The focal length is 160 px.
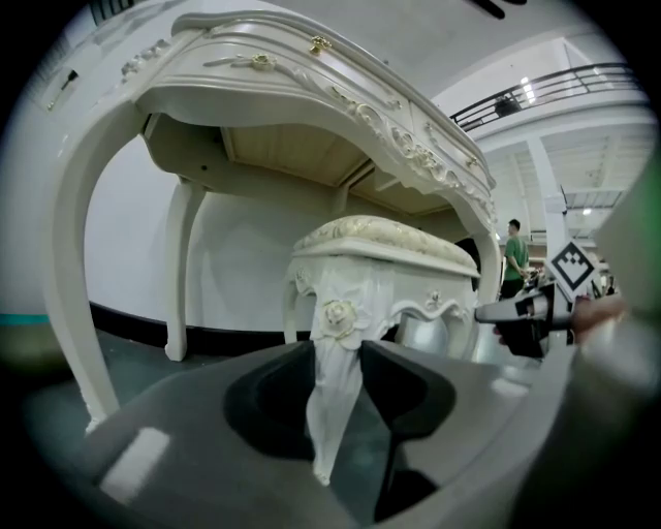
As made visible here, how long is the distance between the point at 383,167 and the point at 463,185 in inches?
8.22

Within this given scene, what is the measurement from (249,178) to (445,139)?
50.4 centimetres

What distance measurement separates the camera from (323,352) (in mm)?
99

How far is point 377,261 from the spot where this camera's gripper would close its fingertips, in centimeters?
6.0

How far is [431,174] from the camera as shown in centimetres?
20.9

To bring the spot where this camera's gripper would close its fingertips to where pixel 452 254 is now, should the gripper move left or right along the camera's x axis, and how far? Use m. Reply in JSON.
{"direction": "right", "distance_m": 0.125}

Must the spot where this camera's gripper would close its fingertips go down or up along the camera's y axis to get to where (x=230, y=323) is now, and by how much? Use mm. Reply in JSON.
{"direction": "down", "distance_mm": 150}

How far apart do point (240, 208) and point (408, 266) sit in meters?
0.52

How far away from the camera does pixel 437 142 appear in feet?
0.77

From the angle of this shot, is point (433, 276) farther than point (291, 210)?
No

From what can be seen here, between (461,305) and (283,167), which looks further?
(283,167)

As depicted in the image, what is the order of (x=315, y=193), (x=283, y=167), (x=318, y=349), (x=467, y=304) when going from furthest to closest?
(x=315, y=193) → (x=283, y=167) → (x=467, y=304) → (x=318, y=349)

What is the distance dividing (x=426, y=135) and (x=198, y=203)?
1.923 ft

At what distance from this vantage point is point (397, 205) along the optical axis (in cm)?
54.2

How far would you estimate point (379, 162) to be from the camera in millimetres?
196

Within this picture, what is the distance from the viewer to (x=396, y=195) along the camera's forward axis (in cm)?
47.6

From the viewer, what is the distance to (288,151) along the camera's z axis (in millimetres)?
312

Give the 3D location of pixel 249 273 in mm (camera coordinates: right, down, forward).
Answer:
(-278, 30, 476)

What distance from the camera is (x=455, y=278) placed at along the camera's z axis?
0.15 metres

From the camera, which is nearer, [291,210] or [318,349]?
[318,349]

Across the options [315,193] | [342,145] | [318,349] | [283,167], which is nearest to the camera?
[318,349]

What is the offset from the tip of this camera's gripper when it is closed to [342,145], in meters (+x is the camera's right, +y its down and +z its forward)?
(0.010, -0.302, 0.168)

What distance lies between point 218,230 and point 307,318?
435 millimetres

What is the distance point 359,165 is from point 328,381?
1.341 feet

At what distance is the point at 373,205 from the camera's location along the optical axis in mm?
560

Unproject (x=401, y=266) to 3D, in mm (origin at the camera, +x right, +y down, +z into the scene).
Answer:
(54, 1, 119)

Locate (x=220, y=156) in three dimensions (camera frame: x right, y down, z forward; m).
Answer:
(-0.308, -0.294, 0.317)
